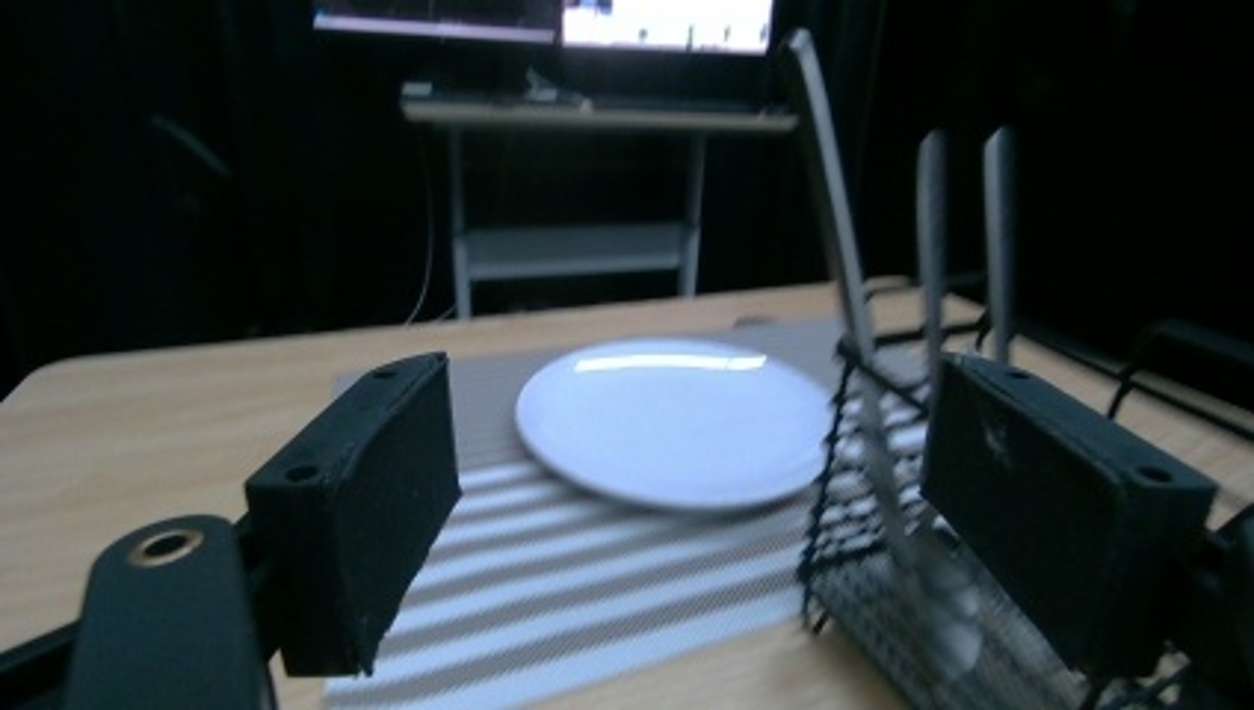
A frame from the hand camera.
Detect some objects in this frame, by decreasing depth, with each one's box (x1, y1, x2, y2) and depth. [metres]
gray desk: [402, 95, 796, 320]; 1.860 m
white plate: [515, 337, 831, 509]; 0.413 m
striped gray placemat: [328, 320, 840, 707]; 0.285 m

